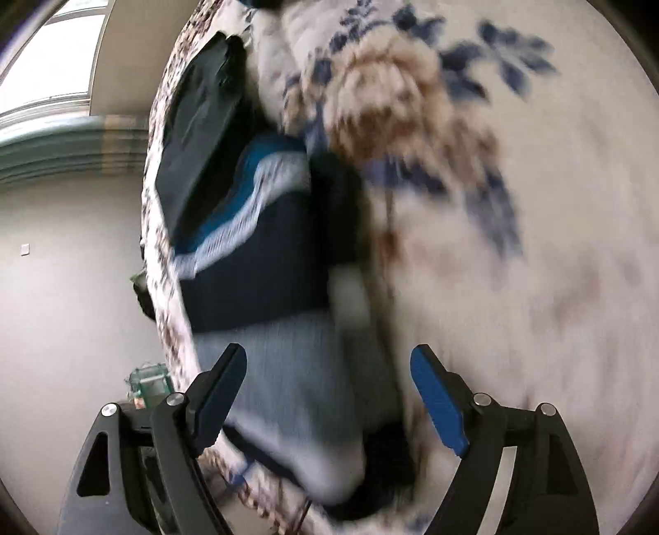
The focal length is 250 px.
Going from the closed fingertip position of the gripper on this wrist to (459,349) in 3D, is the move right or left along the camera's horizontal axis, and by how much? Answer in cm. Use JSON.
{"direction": "right", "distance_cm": 6.9}

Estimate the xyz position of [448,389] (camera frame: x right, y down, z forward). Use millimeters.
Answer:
(41, 38, 75)

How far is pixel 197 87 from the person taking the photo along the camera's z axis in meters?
0.254

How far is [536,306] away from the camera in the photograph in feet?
0.296

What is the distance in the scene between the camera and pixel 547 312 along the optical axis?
86 mm

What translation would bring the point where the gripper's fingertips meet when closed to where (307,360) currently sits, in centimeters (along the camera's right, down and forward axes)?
(-1.4, 0.9, 0.8)

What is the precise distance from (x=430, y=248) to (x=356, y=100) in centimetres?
11.4

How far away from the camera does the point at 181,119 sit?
0.993 ft

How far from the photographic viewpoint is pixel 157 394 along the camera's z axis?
4.409 ft

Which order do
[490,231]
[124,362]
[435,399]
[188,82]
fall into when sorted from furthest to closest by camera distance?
1. [124,362]
2. [188,82]
3. [490,231]
4. [435,399]

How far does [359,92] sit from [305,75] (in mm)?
70

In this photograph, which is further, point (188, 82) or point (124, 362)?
point (124, 362)

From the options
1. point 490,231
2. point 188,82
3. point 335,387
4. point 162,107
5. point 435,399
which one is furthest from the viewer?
point 162,107

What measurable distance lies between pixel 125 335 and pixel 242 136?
200.3 centimetres

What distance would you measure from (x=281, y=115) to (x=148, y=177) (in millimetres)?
868

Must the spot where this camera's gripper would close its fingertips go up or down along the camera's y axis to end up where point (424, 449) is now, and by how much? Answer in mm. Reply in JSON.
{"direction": "down", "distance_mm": 81}

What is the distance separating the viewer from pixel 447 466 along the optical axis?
0.411 feet

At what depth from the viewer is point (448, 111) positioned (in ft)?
0.342

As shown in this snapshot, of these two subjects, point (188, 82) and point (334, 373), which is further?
point (188, 82)

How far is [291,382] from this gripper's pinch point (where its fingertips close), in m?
0.036

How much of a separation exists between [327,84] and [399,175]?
0.104 metres

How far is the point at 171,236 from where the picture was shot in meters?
0.333

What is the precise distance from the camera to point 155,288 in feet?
2.195

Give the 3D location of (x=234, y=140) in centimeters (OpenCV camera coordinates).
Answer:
(-9.1, -13.4, 20.5)

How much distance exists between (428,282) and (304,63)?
21.2 centimetres

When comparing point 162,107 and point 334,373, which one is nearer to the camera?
point 334,373

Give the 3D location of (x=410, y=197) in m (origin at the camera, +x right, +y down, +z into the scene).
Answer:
(0.045, -0.046, 0.132)
